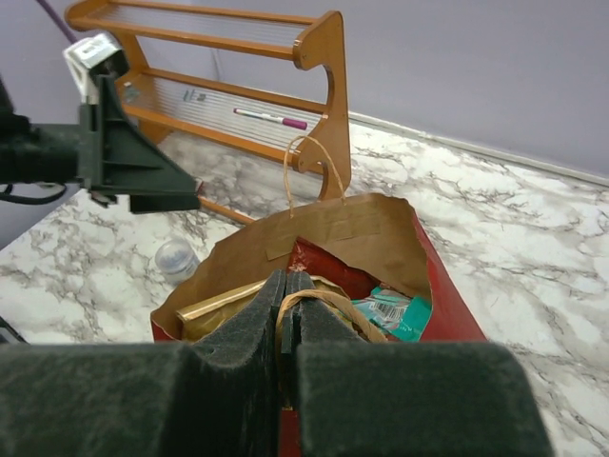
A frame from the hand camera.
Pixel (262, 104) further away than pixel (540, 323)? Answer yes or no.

Yes

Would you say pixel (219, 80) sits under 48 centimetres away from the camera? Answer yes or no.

No

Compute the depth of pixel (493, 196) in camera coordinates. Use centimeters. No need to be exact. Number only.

64

